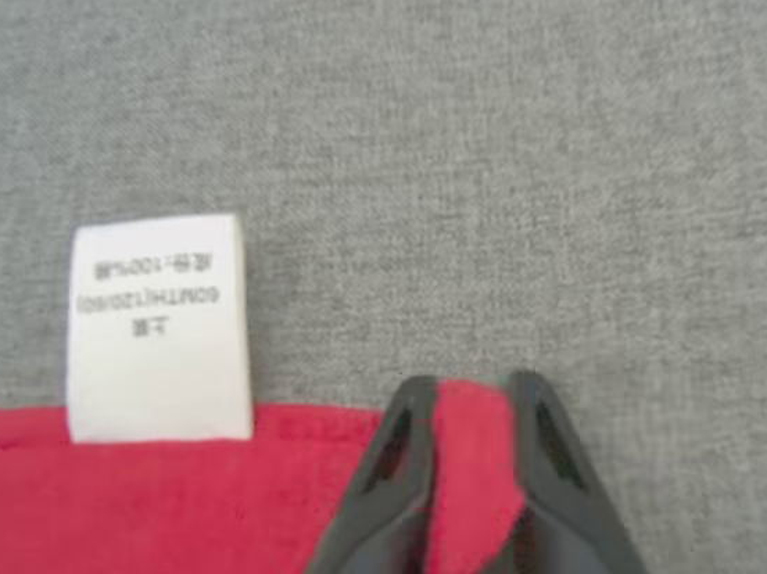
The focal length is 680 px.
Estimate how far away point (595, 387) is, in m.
0.096
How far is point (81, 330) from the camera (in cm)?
10.0
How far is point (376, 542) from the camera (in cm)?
7.1
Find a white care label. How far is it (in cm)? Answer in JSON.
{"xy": [160, 329], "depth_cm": 9.9}
